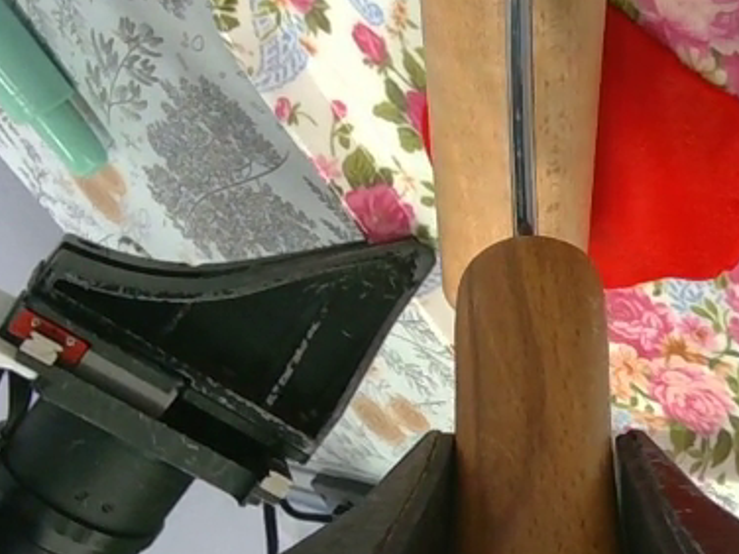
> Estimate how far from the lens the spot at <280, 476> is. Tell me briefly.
About 28.6 centimeters from the camera.
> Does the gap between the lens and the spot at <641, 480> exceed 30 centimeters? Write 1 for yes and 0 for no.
0
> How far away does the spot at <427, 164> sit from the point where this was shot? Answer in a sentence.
I'd estimate 28.9 centimeters.
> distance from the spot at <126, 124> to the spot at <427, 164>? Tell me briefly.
Roughly 21.3 centimeters.
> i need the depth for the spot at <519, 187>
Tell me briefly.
Roughly 17.3 centimeters from the viewpoint.
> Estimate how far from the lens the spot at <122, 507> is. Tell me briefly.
Close to 28.8 centimeters.
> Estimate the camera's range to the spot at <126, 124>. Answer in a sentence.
The depth is 45.1 centimeters.
